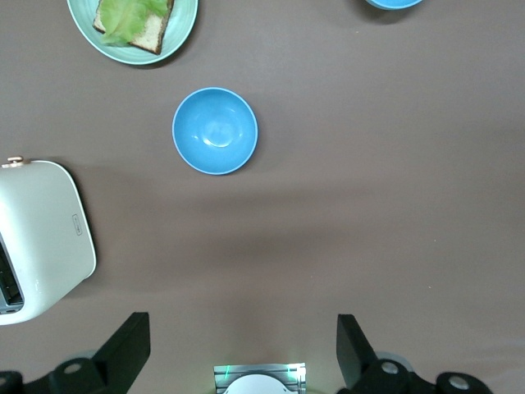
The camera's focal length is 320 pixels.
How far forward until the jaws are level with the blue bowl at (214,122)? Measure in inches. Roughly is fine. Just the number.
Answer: 15
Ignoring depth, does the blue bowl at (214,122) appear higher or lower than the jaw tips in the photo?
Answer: higher
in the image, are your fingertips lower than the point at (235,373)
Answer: no
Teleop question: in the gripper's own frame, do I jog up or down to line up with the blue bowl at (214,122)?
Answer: up
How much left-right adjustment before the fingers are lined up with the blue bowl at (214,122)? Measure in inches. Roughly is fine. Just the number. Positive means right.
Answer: -3
